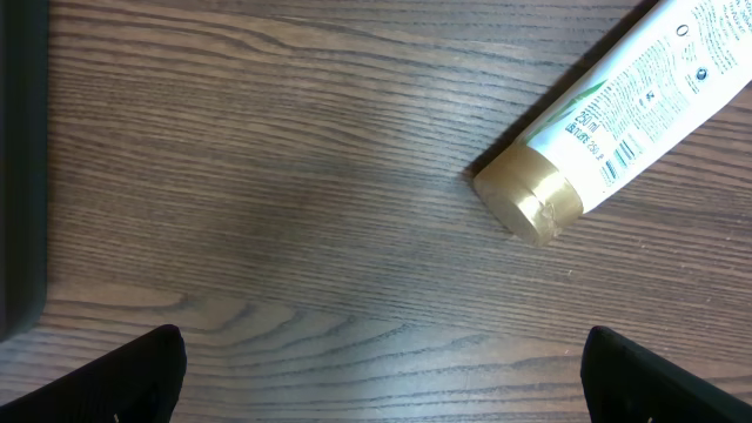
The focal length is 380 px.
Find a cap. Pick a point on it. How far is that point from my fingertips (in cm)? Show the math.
Where the fingertips would meet: pixel (374, 347), depth ≈ 9.5 cm
Cap: pixel (525, 192), depth ≈ 17.1 cm
Forward = object depth - fingertip depth = 17.1 - 9.5 = 7.6 cm
Right of the fingertips ≈ 6.7 cm
Down from the fingertips ≈ -4.3 cm
Straight-line distance = sqrt(forward^2 + right^2 + down^2) = sqrt(7.6^2 + 6.7^2 + (-4.3)^2) = 11.0 cm
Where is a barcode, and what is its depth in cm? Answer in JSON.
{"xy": [628, 152], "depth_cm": 17.2}
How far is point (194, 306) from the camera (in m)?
0.234
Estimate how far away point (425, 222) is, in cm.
22.1
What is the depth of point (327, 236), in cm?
22.4
